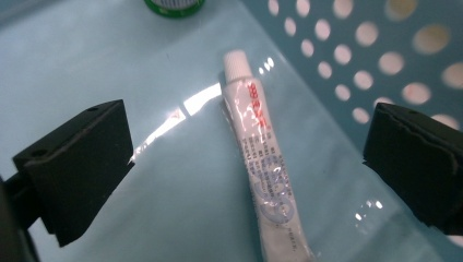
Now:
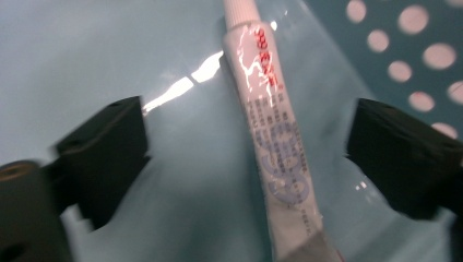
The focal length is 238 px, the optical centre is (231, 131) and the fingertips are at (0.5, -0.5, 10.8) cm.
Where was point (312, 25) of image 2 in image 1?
[294, 78]
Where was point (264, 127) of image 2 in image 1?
[256, 159]
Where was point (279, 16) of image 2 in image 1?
[267, 71]
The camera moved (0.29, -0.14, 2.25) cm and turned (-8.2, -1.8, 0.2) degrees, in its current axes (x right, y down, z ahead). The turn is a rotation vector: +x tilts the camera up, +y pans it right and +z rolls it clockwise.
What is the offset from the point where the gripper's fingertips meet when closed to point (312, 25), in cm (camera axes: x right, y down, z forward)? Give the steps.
Same point in image 1: (294, 78)
Lens distortion: small
With the camera's turn undone = (294, 78) rotated by (8.2, 1.8, -0.2) degrees = (305, 40)
Shift in y = 40 - 25 = 15 px
Pixels from centre = 40 - 131 = -91 px
Depth = (focal length * move down - pixels from centre * move ahead) / shift = (238 * (-0.14) - (-91) * 2.25) / 15 = (-33.32 - (-204.75)) / 15 = 171.43 / 15 = 11.4 cm
Right of the camera = (x - centre x) * depth / focal length = (312 - 231) * 11.4 / 238 = 3.9 cm
Down from the camera = (y - centre y) * depth / focal length = (25 - 131) * 11.4 / 238 = -5.1 cm
Offset = (right, down, depth) - fingertips = (3.9, -5.1, 11.4) - (0.5, -0.5, 10.8) = (3.4, -4.6, 0.6) cm
If I closed now, would that point be between the fingertips? no
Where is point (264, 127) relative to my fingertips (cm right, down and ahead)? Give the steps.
Same point in image 1: (256, 159)
Lens distortion: small
With the camera's turn undone = (256, 159) rotated by (8.2, 1.8, -0.2) degrees = (263, 125)
Shift in y = 125 - 127 = -2 px, too small to triangulate
Depth ≈ 9.0 cm
Right of the camera = (x - centre x) * depth / focal length = (264 - 231) * 9.0 / 238 = 1.2 cm
Down from the camera = (y - centre y) * depth / focal length = (127 - 131) * 9.0 / 238 = -0.2 cm
Offset = (right, down, depth) - fingertips = (1.2, -0.2, 9.0) - (0.5, -0.5, 10.8) = (0.7, 0.3, -1.8) cm
If I closed now, would that point be between the fingertips? yes
